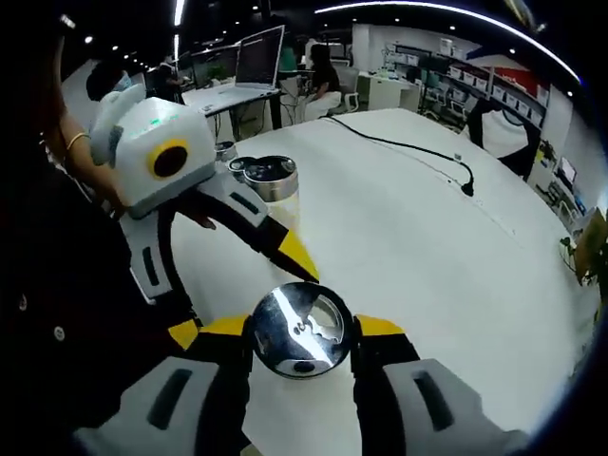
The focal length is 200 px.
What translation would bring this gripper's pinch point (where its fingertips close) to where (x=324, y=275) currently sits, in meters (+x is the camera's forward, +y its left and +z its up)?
(0.114, -0.017, -0.004)

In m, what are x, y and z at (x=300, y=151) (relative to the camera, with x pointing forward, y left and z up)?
(0.466, 0.001, 0.186)

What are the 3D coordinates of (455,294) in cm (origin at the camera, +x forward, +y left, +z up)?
(20.5, -21.4, -9.2)

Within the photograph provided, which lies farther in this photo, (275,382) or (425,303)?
(425,303)

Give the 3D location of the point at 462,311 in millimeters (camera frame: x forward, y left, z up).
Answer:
(187, -217, -113)

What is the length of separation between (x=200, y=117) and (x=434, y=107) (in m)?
4.89

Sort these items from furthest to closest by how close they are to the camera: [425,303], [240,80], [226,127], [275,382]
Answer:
1. [226,127]
2. [240,80]
3. [425,303]
4. [275,382]

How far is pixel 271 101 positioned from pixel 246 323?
2.773 feet

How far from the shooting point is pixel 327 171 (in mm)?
400

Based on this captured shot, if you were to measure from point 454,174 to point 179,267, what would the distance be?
64.7 cm

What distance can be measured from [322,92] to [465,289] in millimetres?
2125

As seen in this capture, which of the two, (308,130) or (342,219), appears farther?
(308,130)

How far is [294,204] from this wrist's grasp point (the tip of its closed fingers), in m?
0.11

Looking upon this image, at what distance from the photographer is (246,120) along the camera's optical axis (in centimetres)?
229.4

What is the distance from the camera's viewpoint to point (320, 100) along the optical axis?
173.9 centimetres

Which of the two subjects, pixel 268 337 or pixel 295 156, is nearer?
pixel 268 337

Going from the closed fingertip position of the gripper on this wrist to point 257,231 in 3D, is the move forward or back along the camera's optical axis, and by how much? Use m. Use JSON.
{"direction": "forward", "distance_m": 0.019}

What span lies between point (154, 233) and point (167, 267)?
25 millimetres

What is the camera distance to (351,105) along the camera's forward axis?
1945 mm

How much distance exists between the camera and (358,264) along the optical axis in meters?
0.25

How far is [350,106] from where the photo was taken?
1.91 m

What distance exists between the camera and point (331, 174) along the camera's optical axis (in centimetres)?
39.1

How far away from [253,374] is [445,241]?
33.0 centimetres

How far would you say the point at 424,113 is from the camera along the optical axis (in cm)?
313.6

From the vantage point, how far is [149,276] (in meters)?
0.10

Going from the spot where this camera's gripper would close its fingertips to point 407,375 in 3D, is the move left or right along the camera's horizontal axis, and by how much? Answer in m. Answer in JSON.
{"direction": "right", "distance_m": 0.023}

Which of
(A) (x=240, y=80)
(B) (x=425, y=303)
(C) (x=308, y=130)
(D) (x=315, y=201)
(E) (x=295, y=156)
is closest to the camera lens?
(B) (x=425, y=303)
